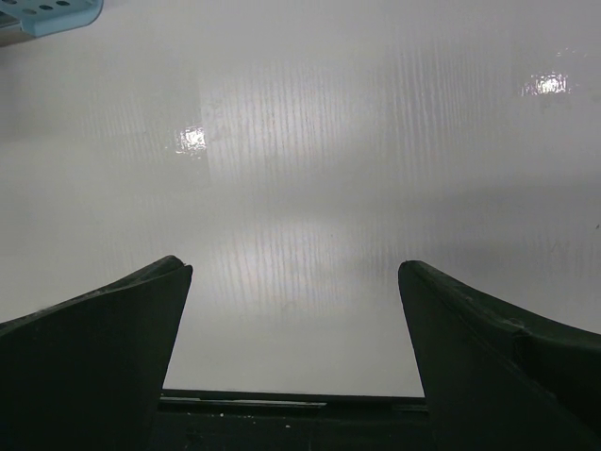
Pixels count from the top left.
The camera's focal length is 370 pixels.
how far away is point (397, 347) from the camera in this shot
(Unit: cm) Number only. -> 27.5
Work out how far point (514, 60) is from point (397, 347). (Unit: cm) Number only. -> 21.0
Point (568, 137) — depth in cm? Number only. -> 23.4
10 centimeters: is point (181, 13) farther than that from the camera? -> Yes.
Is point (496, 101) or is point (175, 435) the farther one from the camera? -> point (175, 435)
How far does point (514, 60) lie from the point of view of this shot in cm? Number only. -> 23.3
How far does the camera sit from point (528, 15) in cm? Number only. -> 22.8
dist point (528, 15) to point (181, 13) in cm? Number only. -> 23.3
